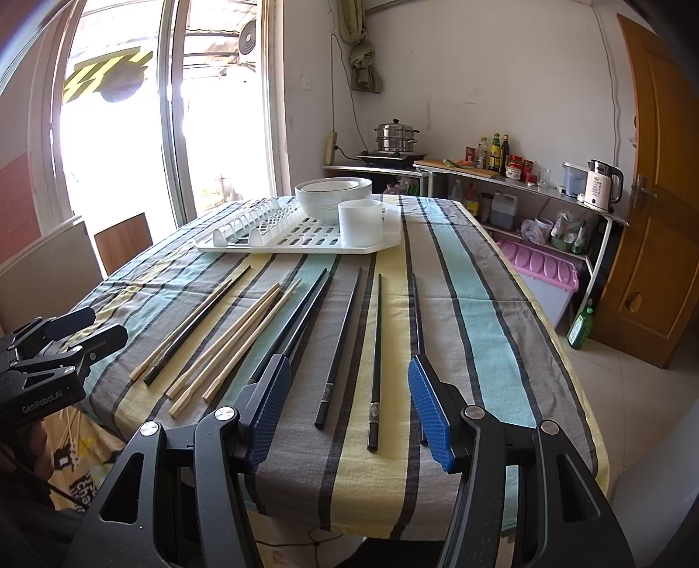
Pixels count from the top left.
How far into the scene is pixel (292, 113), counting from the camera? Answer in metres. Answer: I'd say 1.343 metres.
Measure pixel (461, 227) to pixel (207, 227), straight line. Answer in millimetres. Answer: Looks like 594 millimetres.
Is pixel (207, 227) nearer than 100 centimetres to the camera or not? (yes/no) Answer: yes
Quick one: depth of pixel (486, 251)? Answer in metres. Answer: 0.418 metres from the camera.
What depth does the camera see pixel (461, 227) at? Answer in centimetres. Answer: It's roughly 51.4 centimetres from the lens.
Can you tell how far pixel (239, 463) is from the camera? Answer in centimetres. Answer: 6.1 centimetres from the camera.
